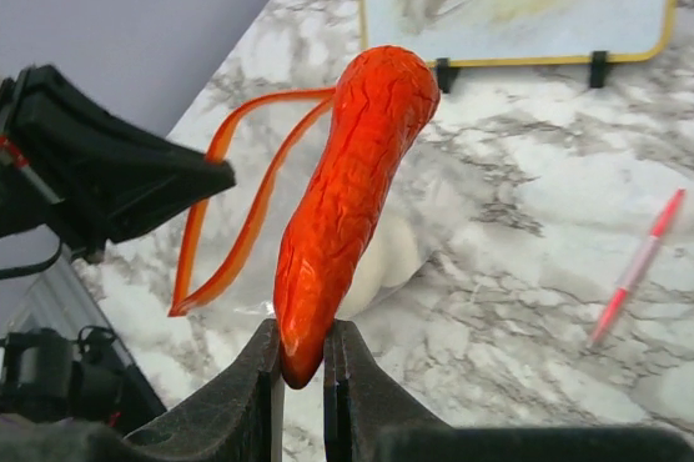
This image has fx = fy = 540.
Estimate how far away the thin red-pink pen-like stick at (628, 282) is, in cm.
42.0
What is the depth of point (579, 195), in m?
0.461
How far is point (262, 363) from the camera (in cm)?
10.5
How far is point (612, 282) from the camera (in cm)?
42.3
